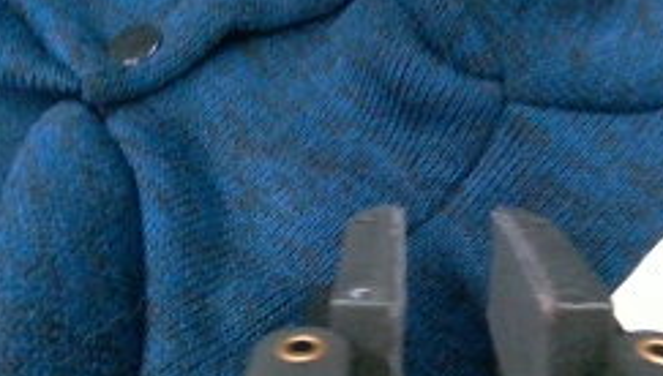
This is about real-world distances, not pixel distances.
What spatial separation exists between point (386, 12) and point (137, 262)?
70 millimetres

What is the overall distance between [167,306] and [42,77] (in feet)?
0.231

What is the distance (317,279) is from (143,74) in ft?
0.184

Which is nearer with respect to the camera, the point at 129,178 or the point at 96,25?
the point at 129,178

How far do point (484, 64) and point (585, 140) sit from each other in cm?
2.1

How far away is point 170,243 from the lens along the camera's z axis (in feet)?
0.322

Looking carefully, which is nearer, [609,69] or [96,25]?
[609,69]

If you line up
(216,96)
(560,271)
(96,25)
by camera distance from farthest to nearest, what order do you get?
1. (96,25)
2. (216,96)
3. (560,271)

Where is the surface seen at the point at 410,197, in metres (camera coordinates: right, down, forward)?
(0.014, 0.002, 0.099)

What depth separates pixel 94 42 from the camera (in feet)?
0.449

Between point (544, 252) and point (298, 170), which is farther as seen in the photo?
point (298, 170)

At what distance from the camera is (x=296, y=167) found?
0.344ft

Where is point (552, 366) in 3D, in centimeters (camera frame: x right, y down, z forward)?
(2.6, 2.1, 6.6)

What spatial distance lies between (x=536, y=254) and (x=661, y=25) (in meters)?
0.056

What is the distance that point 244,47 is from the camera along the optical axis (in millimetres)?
134

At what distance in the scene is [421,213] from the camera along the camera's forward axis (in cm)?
9.8

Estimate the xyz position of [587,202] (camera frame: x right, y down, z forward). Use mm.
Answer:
(41, 2, 91)

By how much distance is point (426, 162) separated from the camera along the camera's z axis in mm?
100

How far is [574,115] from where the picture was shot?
0.096 m

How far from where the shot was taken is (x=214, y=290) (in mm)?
97

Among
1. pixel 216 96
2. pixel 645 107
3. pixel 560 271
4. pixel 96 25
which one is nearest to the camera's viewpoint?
pixel 560 271

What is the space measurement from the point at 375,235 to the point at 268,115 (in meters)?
0.039

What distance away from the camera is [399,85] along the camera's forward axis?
10.4cm
